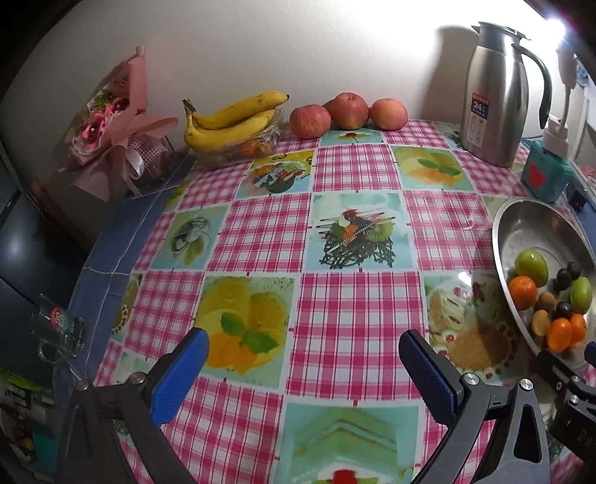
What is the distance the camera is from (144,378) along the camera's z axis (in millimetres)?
62

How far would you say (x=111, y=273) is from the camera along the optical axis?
1.073 feet

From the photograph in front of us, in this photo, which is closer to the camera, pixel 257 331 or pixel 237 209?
pixel 257 331

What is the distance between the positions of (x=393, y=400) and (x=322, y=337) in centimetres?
8.9

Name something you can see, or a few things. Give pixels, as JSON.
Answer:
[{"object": "wrapped pink bouquet", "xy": [111, 123]}, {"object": "steel thermos jug", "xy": [495, 100]}]

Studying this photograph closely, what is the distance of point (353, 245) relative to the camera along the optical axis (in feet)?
0.82

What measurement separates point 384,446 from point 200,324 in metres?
0.23

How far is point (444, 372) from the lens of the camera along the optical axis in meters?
0.07

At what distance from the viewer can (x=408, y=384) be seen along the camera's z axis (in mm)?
161

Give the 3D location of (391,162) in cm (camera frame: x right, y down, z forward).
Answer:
(13.8, -15.4, 31.0)

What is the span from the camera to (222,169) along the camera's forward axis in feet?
1.34

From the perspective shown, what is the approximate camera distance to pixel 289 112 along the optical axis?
1.408 ft

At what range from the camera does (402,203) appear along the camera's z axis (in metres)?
0.27

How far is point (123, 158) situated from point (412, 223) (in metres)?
0.51

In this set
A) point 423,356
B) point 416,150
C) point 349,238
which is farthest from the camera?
point 416,150

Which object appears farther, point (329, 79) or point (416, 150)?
point (329, 79)

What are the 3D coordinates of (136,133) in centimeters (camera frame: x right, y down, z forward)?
(-32.4, -25.3, 30.7)

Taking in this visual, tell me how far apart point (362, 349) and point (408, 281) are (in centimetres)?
8.3
